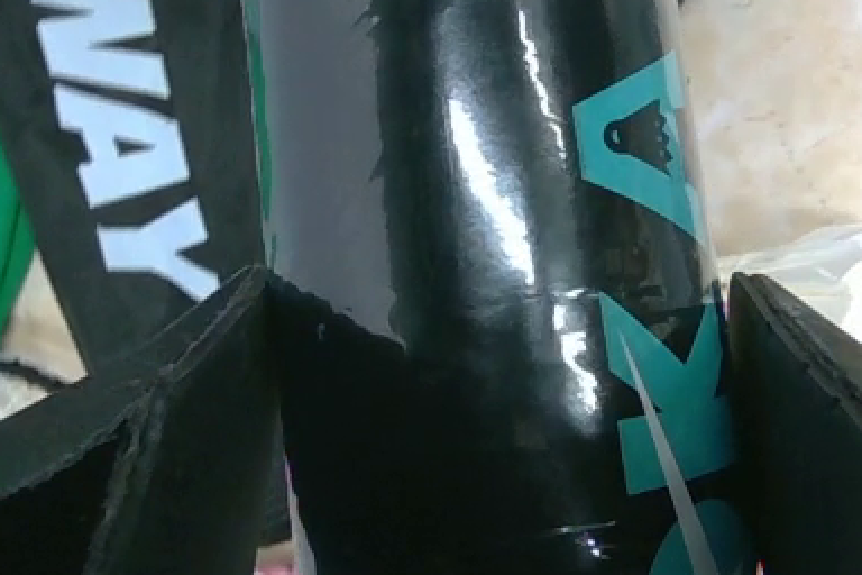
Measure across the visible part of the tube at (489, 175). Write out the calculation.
Physical size ~ 5.8 cm
Edges: (260, 201), (693, 153)
Size in pixels = sqrt((693 - 260)**2 + (201 - 153)**2) = 436 px
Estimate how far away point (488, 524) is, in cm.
10.8
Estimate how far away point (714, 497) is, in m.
0.117
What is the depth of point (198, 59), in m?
0.371
